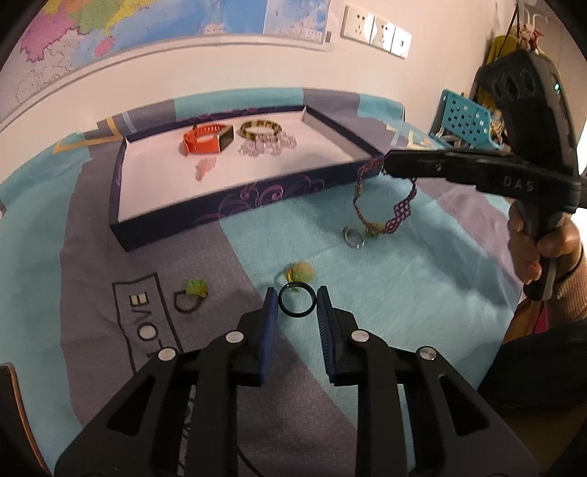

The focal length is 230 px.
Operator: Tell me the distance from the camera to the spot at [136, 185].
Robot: Roughly 19.7 cm.
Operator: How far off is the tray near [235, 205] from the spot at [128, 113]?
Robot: Roughly 28.7 cm.
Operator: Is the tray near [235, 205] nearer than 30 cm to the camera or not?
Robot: Yep.
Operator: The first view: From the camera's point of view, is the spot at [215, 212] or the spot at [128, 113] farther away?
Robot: The spot at [128, 113].
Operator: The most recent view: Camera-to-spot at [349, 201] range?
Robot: Roughly 22.8 cm.
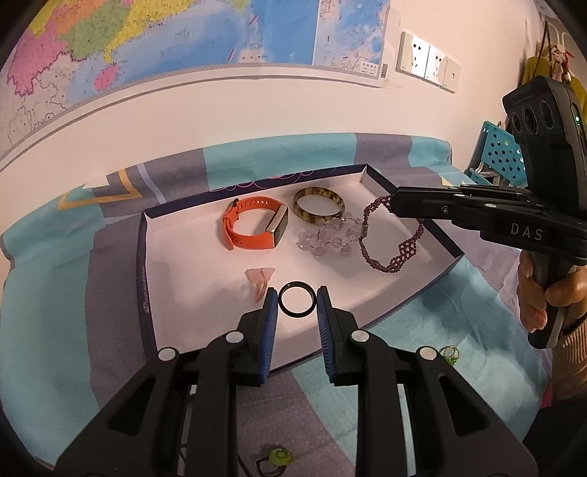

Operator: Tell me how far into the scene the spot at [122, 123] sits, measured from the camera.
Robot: Roughly 19.3 cm.
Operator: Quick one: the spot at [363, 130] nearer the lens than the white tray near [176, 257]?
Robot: Nope.
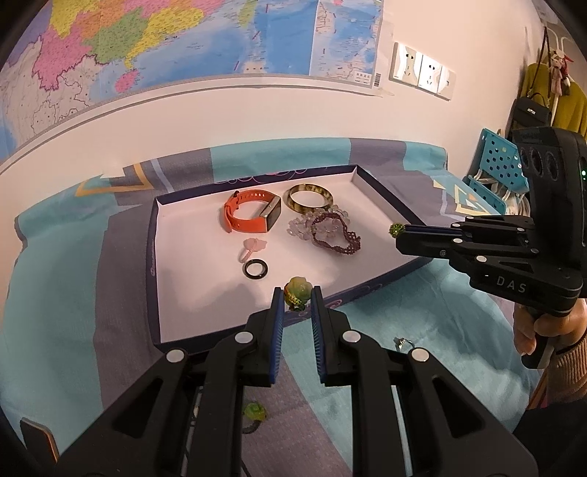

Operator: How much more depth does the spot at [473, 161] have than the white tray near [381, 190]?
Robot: Roughly 36.7 cm.
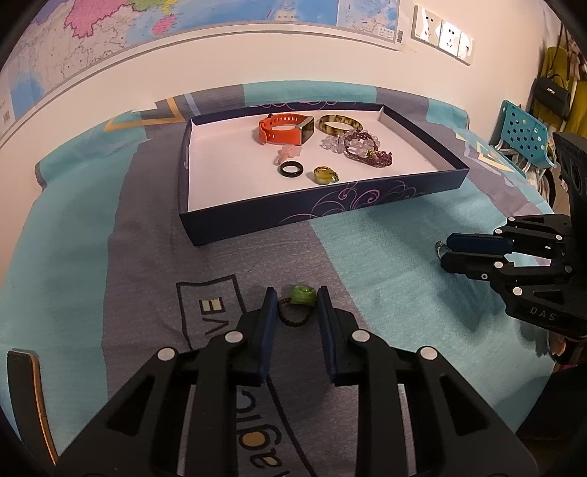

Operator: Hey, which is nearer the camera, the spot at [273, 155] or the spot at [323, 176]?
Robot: The spot at [323, 176].
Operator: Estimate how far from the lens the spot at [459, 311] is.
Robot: Roughly 12.5 cm.
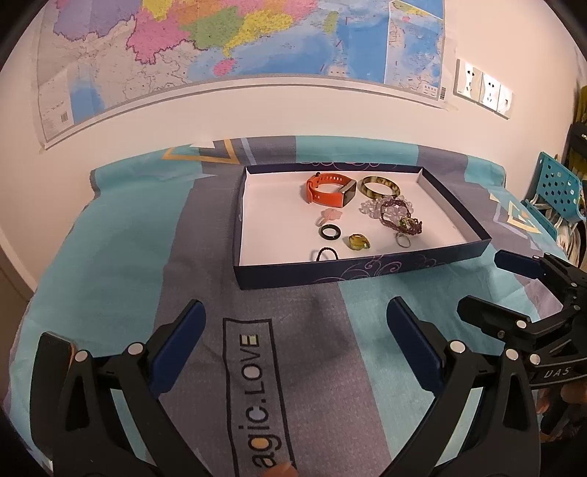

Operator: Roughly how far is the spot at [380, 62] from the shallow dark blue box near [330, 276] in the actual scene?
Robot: Roughly 37.5 cm.
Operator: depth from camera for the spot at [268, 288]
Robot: Roughly 19.2 cm.
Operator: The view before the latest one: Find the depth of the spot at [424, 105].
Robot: Roughly 40.2 cm.
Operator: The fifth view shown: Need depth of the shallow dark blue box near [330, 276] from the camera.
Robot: Roughly 19.0 cm.
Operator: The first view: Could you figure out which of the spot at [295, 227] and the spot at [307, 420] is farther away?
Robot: The spot at [295, 227].
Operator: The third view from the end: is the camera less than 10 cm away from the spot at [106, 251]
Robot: Nope.
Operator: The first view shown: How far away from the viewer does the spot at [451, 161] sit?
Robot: Roughly 11.3 cm.
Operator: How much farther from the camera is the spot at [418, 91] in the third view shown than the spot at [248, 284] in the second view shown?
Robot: 19.5 cm.
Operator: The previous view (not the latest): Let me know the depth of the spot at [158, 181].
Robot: Roughly 19.2 cm.
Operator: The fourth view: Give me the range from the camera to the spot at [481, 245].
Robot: Roughly 13.5 cm.
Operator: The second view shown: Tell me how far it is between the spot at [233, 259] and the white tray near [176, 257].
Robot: Roughly 5.8 cm.
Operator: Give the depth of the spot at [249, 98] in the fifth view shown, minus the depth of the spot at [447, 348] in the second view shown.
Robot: 16.6 cm.
